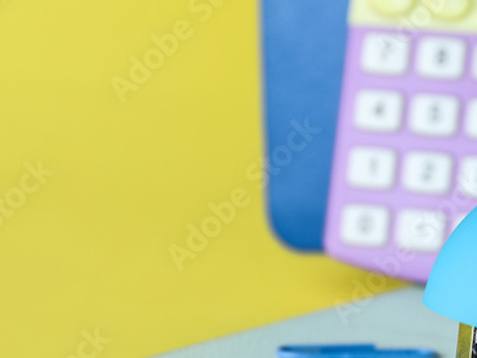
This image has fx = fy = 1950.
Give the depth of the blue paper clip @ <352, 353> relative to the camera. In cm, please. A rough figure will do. Seen from the camera, the blue paper clip @ <352, 353> lies at a depth of 34 cm.
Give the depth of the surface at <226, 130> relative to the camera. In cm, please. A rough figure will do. Seen from the camera, the surface at <226, 130> lies at a depth of 54 cm.
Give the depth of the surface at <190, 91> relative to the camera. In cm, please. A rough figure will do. Seen from the camera, the surface at <190, 91> lies at a depth of 55 cm.
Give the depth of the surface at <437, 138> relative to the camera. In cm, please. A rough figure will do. Seen from the camera, the surface at <437, 138> lies at a depth of 42 cm.
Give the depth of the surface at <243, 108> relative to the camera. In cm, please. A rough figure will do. Seen from the camera, the surface at <243, 108> lies at a depth of 55 cm.
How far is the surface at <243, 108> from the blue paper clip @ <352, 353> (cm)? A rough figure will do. The straight-line distance between the surface at <243, 108> and the blue paper clip @ <352, 353> is 22 cm.
